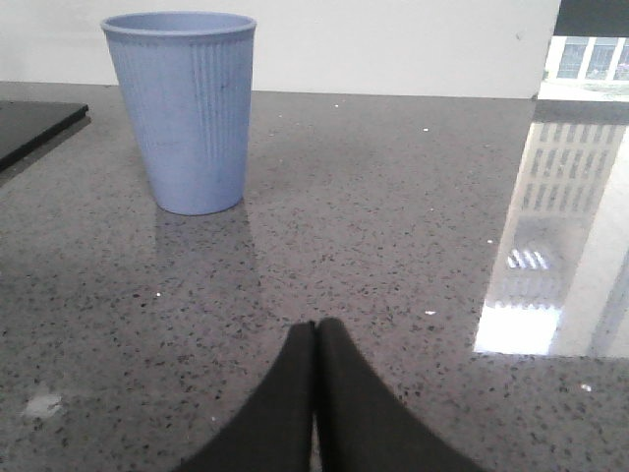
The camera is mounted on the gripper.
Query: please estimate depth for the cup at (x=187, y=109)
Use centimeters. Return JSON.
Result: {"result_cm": 25.5}
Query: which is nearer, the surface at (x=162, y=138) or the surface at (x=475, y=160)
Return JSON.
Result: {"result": "surface at (x=162, y=138)"}
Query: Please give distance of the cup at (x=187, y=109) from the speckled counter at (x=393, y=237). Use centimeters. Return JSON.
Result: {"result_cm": 13.5}
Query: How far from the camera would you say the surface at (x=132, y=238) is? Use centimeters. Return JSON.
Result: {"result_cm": 27.1}
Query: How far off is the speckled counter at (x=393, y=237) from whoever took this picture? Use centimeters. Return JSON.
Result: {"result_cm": 28.1}
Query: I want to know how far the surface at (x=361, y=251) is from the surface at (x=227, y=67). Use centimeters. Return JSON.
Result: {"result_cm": 12.1}
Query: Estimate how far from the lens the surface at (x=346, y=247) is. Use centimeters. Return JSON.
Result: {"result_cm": 27.0}
